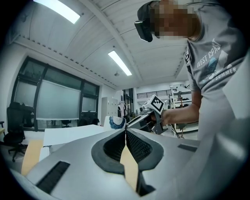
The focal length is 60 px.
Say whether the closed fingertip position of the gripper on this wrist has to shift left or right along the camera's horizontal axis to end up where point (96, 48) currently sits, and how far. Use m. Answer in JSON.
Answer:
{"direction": "left", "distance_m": 0.784}

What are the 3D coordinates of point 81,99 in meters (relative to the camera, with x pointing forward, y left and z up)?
(2.082, 1.754, 0.058)

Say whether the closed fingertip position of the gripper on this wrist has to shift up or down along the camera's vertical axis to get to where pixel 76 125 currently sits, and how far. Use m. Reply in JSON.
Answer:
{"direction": "down", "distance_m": 0.903}

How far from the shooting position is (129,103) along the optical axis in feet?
13.76

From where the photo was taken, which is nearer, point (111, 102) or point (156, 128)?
point (156, 128)

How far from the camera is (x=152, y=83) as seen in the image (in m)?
2.91

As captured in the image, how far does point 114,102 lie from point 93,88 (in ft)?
3.98

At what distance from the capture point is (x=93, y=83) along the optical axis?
8.631 ft

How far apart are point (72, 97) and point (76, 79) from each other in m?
0.76

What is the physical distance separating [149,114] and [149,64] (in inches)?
91.41

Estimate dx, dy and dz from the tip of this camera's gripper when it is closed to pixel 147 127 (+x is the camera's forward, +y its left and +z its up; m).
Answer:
(0.099, -0.076, -0.047)

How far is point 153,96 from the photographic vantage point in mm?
229

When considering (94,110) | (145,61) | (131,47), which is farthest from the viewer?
(94,110)

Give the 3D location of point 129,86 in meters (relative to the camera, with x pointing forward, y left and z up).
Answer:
(3.344, -0.253, 0.824)

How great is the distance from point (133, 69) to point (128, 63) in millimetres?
378

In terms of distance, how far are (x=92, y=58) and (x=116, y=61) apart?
2.854ft

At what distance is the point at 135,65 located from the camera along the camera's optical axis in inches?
71.89

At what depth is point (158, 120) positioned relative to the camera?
0.20 meters

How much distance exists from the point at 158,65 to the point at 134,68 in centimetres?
97.5

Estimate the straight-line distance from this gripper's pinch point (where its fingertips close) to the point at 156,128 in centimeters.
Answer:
15.5

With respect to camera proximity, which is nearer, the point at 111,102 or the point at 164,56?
the point at 164,56

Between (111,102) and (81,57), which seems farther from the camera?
(111,102)

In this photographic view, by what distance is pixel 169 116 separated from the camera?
0.753ft

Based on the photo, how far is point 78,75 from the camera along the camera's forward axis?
184.6cm

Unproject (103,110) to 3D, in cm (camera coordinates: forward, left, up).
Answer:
(247.2, 92.3, -39.5)

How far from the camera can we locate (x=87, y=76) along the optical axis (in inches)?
80.95

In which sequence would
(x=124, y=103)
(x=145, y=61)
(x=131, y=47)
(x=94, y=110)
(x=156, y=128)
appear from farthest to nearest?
(x=124, y=103) > (x=94, y=110) > (x=145, y=61) > (x=131, y=47) > (x=156, y=128)
